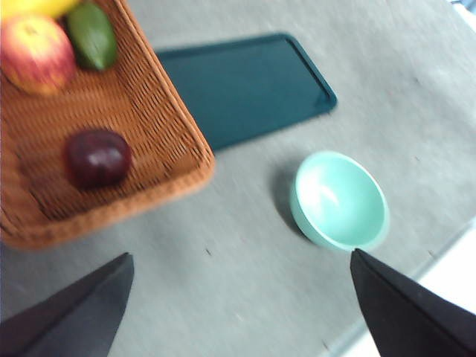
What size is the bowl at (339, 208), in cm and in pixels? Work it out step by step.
Physical span ≈ 12.0 cm
Edge pixels: (290, 201), (385, 201)
Apparent span = 385 − 290 = 95 px
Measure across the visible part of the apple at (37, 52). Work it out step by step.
Physical span ≈ 7.5 cm
Edge pixels: (37, 15), (37, 93)
Apparent span = 93 − 15 = 78 px
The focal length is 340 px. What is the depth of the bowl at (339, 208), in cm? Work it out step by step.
Distance from the camera = focal length × physical span / apparent span = 340 × 12.0 / 95 = 42.9 cm
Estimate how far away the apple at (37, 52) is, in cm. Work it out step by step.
Distance from the camera = focal length × physical span / apparent span = 340 × 7.5 / 78 = 32.7 cm
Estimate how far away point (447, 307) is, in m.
0.081
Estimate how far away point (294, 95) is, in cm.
52.1
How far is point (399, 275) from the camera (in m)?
0.099
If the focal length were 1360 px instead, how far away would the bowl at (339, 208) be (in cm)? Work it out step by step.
Distance from the camera = focal length × physical span / apparent span = 1360 × 12.0 / 95 = 171.8 cm
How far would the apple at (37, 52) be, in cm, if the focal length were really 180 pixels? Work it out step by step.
Distance from the camera = focal length × physical span / apparent span = 180 × 7.5 / 78 = 17.3 cm
